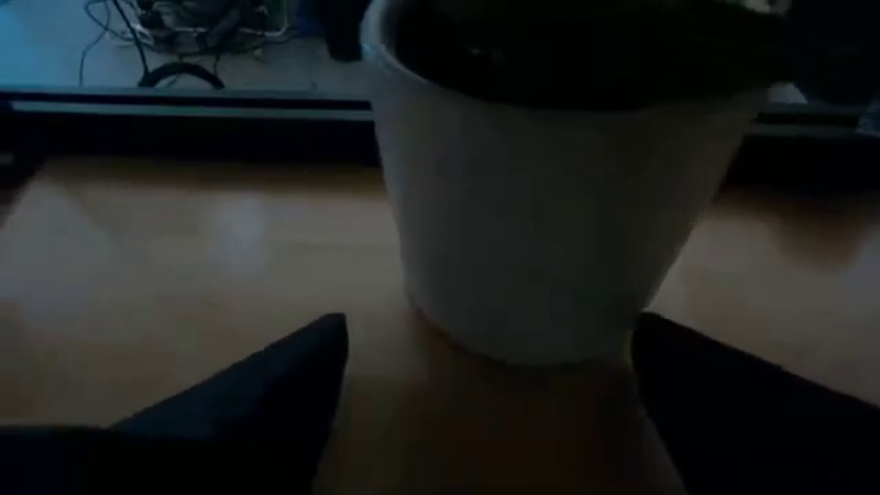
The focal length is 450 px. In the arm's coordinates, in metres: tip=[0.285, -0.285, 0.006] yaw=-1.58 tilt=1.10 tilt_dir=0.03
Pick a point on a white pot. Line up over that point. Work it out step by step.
White pot: pixel (564, 193)
Where the gripper would land: (485, 324)
Gap right in the picture ~ 0.012 m
Gap up in the picture ~ -0.006 m (measured in the arm's xy plane; from this camera angle, the point appears above the landing spot)
Picture right, in the arm's axes = (cos(yaw), sin(yaw)) = (cos(-1.58), sin(-1.58)) = (-0.009, -1.000)
Picture up, in the arm's axes = (-sin(yaw), cos(yaw)) = (1.000, -0.009)
Move = gap right * picture right + gap up * picture up = 0.012 * (-0.009, -1.000) + (-0.006) * (1.000, -0.009) = (-0.006, -0.012) m
New position = tip + move = (0.285, -0.285) + (-0.006, -0.012) = (0.279, -0.297) m
Length of the move = sqrt((-0.006)**2 + (-0.012)**2) = 0.013 m
Already lined up (within 0.02 m)? 0.013 < 0.02, so yes
